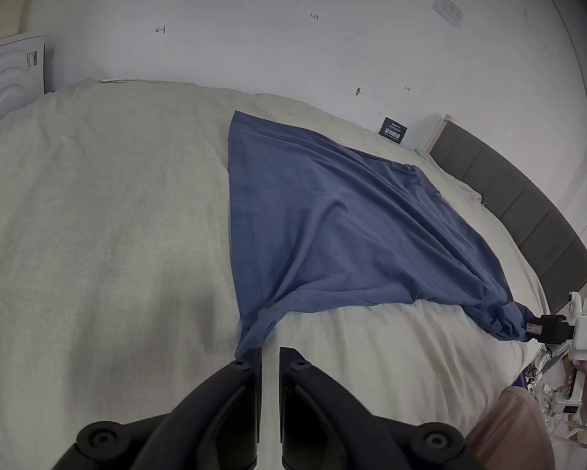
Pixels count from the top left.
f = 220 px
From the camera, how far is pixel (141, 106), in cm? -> 38.9
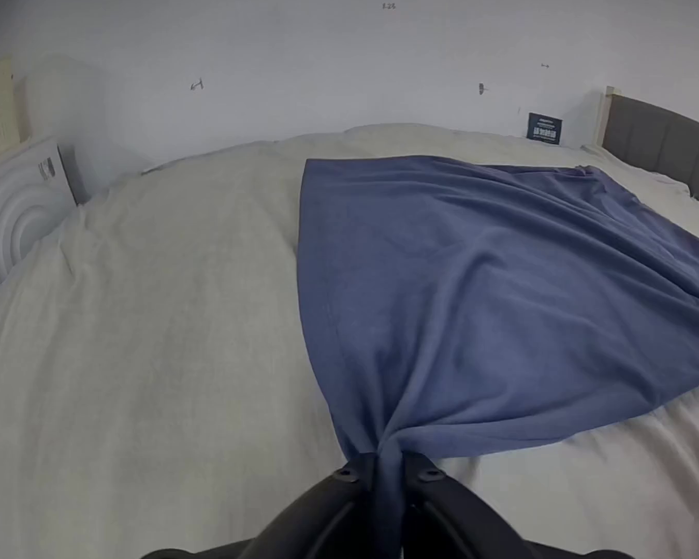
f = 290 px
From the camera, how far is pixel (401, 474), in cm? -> 8.7
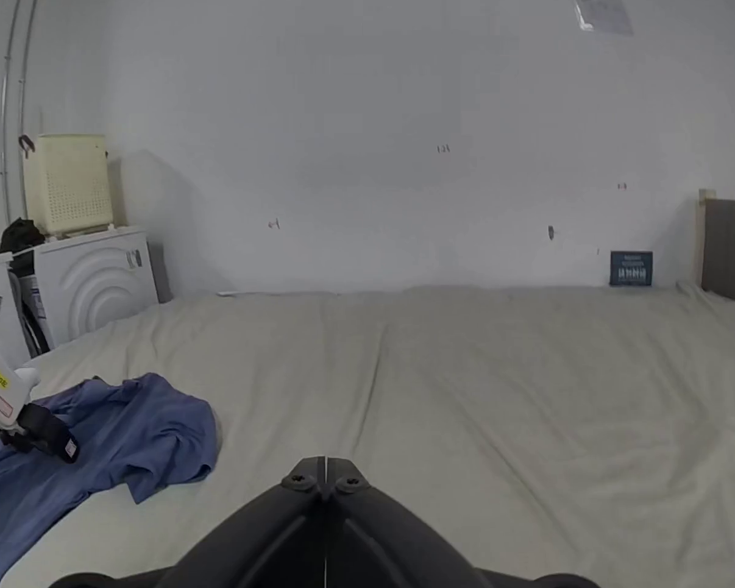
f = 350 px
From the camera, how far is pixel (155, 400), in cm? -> 47.0
